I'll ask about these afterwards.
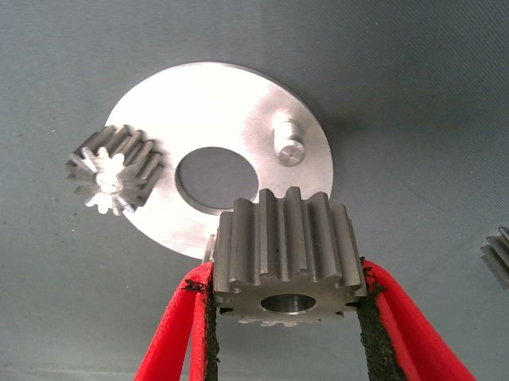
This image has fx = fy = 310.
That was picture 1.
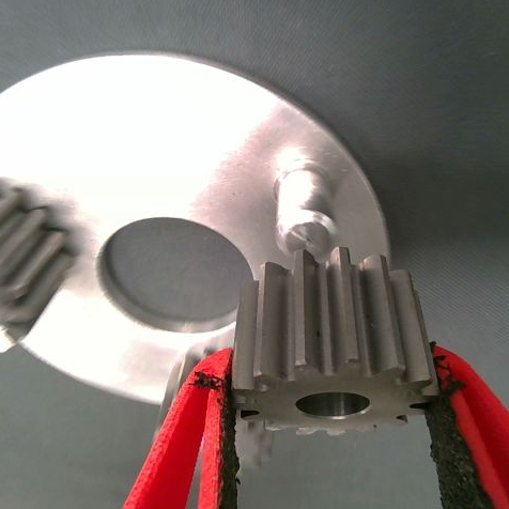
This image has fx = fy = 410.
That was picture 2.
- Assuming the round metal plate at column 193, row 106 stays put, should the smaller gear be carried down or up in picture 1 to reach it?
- up
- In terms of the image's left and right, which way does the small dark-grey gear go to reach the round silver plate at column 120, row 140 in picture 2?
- left
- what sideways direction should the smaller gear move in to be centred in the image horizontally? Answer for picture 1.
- right
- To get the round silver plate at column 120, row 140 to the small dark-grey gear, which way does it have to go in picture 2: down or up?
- down
